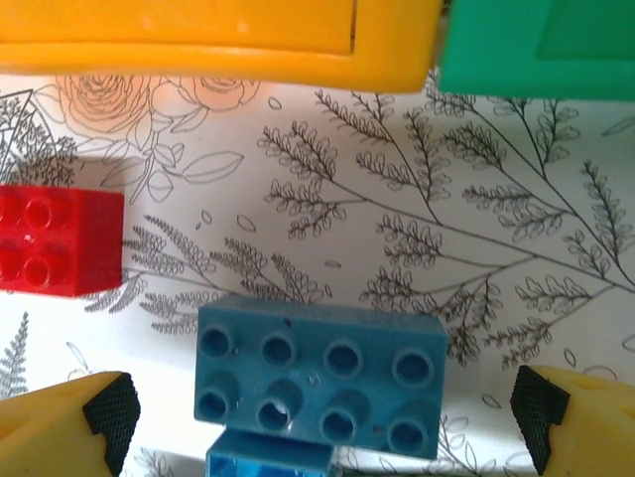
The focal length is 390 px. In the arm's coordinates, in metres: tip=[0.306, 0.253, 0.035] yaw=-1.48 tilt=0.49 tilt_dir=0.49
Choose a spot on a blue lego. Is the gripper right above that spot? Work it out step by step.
Blue lego: pixel (312, 373)
Going straight down, the gripper lands at: (326, 383)
Gap right in the picture ≈ -0.004 m
Gap up in the picture ≈ 0.002 m
Picture right, in the arm's axes = (cos(yaw), sin(yaw)) = (cos(-1.48), sin(-1.48)) = (0.091, -0.996)
Picture up, in the arm's axes = (-sin(yaw), cos(yaw)) = (0.996, 0.091)
Move = gap right · picture right + gap up · picture up = -0.004 · (0.091, -0.996) + 0.002 · (0.996, 0.091) = (0.002, 0.004) m
Target = tip + move = (0.306, 0.253) + (0.002, 0.004) = (0.308, 0.257) m
Distance to move = √(0.002² + 0.004²) = 0.004 m
Lined up (within 0.02 m)? 0.004 < 0.02, so yes
